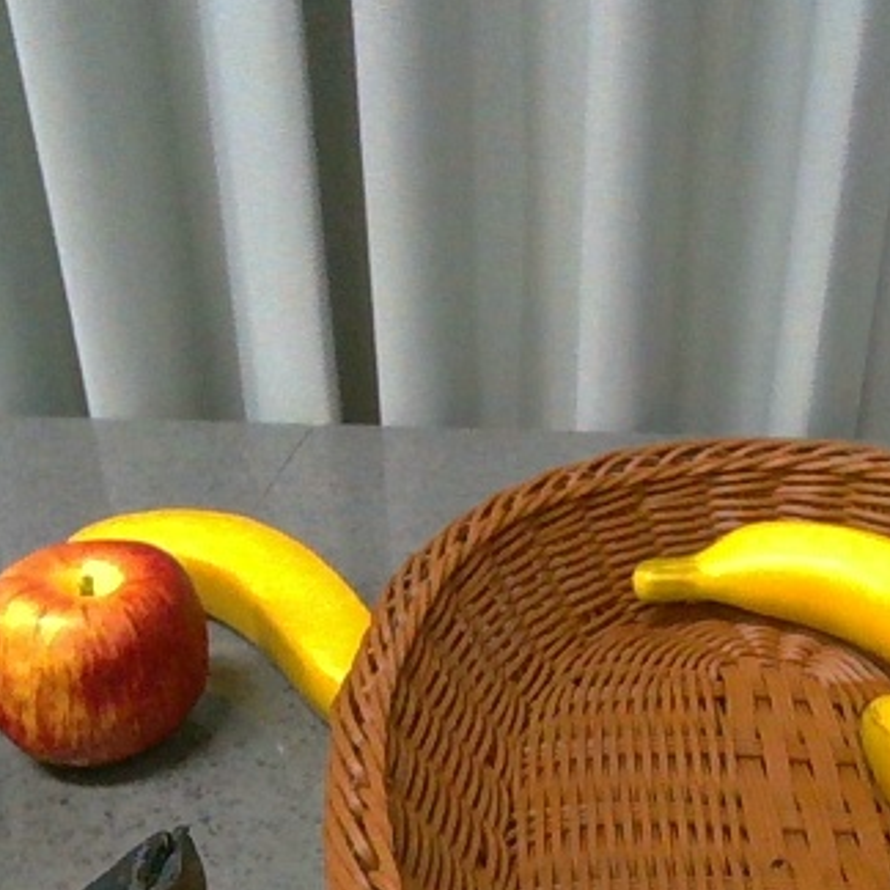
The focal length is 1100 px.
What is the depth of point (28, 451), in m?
0.597
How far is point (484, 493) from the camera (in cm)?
55.3
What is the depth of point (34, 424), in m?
0.630
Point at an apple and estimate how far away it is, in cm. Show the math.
Location: (92, 627)
Edges: (85, 543), (102, 762)
Size in the image = sqrt((102 - 85)**2 + (762 - 543)**2) = 220 px
True size ~ 7.2 cm
Depth = focal length * true size / size in the image = 1100 * 7.2 / 220 = 36.0 cm
